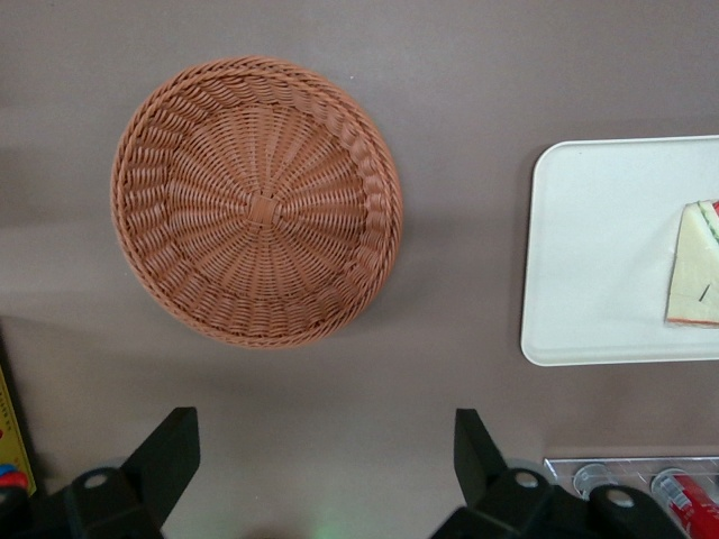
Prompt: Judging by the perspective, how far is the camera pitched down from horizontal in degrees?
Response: 73 degrees

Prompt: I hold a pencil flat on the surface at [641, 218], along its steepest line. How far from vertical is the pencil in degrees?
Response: 90 degrees

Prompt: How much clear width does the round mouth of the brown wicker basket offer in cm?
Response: 27.4 centimetres

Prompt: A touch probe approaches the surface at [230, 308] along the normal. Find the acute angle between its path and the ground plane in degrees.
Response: 33 degrees

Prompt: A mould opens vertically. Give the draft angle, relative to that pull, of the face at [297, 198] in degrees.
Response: 84 degrees

